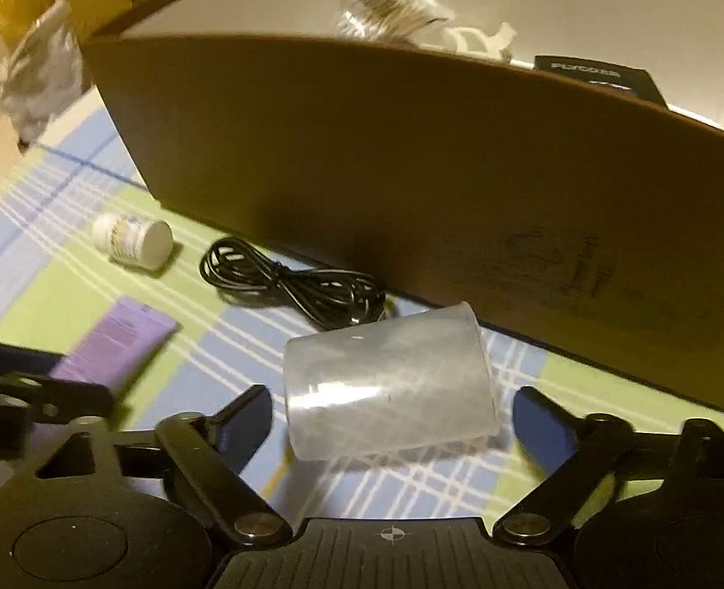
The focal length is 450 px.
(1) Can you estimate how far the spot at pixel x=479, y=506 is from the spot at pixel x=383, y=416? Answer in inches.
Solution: Straight line: 2.0 inches.
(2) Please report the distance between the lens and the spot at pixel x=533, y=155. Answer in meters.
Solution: The spot at pixel x=533, y=155 sits about 0.111 meters away.
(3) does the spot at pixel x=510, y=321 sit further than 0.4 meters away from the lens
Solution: no
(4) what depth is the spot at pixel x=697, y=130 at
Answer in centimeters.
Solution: I'd estimate 7.8 centimeters.
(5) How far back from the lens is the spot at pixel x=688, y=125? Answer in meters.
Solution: 0.079 meters.
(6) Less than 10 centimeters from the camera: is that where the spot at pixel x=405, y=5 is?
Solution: no
